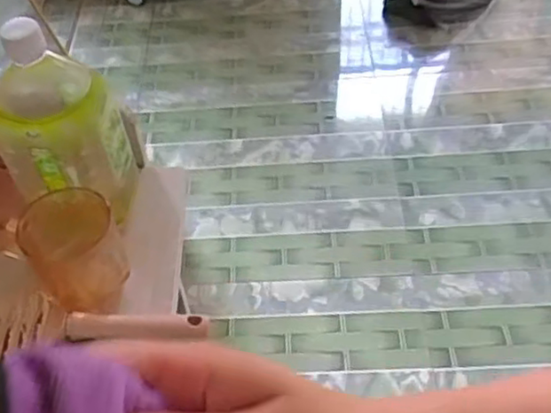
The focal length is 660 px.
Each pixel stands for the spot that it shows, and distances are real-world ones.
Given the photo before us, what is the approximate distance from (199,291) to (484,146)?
743 millimetres

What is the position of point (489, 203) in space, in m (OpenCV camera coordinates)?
(0.452, -0.007, 1.427)

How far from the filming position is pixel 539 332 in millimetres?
1224

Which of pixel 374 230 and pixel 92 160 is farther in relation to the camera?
pixel 374 230

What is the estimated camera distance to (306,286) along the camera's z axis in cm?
129.7

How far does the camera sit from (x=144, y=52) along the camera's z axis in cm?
181.2

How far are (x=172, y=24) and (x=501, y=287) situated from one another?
1221mm

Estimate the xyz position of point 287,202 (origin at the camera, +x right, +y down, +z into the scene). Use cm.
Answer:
(2.5, -0.9, 145.4)

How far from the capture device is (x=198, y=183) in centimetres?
149.3

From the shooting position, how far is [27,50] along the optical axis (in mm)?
492

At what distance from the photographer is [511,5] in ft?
6.145

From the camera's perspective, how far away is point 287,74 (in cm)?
172.8

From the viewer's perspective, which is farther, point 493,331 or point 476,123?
point 476,123

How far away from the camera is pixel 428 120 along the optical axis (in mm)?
1610

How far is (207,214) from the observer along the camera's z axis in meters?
1.426

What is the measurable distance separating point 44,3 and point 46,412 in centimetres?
203.7

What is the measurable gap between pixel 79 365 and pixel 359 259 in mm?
1155

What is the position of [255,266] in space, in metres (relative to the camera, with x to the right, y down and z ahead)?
(-0.041, 0.120, 1.332)

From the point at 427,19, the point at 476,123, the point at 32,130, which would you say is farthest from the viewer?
the point at 427,19

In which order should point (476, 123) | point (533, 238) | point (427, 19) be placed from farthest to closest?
point (427, 19) → point (476, 123) → point (533, 238)

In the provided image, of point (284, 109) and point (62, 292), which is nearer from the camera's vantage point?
point (62, 292)

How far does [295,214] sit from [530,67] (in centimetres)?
76.2

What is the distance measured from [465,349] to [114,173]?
848 mm
